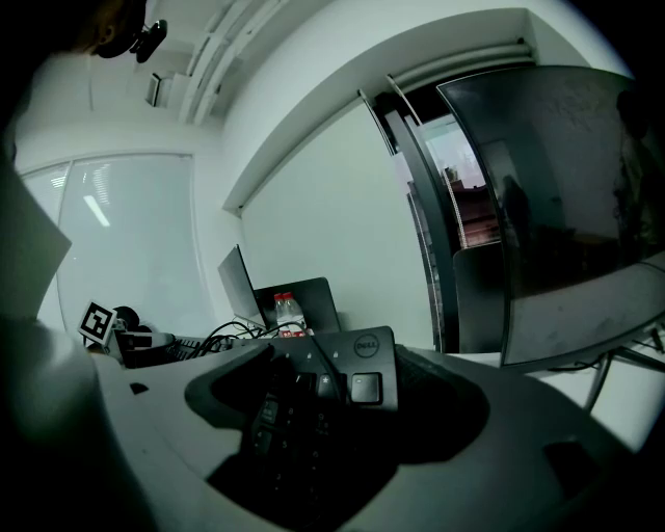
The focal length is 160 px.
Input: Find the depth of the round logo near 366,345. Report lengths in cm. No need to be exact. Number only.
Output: 9
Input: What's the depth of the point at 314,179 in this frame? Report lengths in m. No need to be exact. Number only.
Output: 0.69
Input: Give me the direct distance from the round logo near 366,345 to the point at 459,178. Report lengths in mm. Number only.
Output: 733
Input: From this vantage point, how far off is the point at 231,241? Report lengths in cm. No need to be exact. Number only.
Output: 116
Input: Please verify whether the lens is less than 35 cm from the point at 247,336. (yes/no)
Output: No
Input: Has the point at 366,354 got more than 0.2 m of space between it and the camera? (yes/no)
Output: No
